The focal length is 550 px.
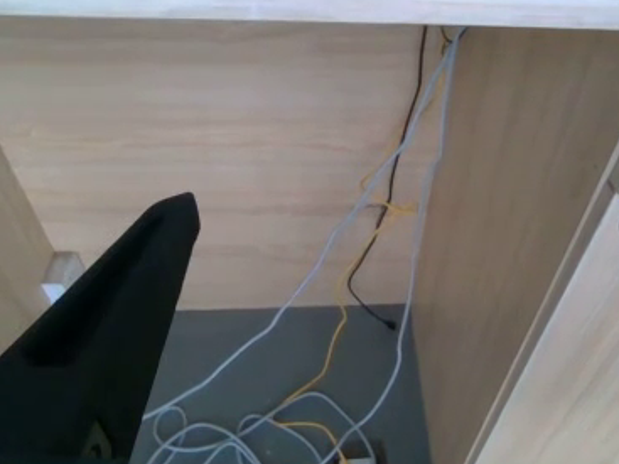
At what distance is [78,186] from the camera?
3.515 ft

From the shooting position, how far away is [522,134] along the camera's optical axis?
573 millimetres

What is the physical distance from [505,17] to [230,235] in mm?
910

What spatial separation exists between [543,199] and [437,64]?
39.3 centimetres

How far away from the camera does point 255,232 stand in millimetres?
1149

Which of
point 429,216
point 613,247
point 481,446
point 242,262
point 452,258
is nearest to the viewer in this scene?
point 613,247

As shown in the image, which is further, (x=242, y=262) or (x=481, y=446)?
(x=242, y=262)

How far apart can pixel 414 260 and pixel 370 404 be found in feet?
1.026

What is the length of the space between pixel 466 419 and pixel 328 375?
44.0 cm

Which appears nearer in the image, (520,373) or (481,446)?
(520,373)

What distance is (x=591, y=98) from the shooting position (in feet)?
1.381

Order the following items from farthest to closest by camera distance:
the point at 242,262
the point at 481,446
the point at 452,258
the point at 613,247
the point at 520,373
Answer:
the point at 242,262 > the point at 452,258 > the point at 481,446 > the point at 520,373 > the point at 613,247

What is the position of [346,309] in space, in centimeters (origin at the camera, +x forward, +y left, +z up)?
(131.0, -9.2, -18.2)

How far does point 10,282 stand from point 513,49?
0.898 metres

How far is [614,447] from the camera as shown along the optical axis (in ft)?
2.420

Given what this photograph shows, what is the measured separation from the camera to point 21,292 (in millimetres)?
1063

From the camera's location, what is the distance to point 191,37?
0.854 m

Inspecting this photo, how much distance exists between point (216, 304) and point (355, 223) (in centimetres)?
40.9

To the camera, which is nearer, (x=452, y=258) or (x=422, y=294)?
(x=452, y=258)

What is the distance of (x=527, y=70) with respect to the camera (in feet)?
1.822

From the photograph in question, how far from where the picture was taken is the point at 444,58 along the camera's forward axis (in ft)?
2.680

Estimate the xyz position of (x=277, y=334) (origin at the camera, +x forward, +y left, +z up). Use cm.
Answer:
(128.2, 6.6, -23.3)

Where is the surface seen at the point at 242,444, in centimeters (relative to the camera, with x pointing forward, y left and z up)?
(112.9, 12.7, -41.9)
